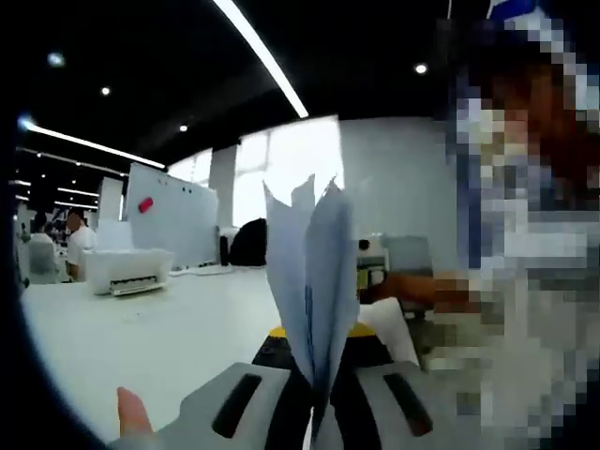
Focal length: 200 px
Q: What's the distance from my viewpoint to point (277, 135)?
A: 2.83 m.
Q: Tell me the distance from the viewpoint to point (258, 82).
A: 2.00 m.
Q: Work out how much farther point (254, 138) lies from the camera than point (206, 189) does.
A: 1.55 m.
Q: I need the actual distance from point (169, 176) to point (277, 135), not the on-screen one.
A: 2.16 m.
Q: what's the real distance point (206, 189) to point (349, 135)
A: 1.94 m.
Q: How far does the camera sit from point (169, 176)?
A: 1.01 m.
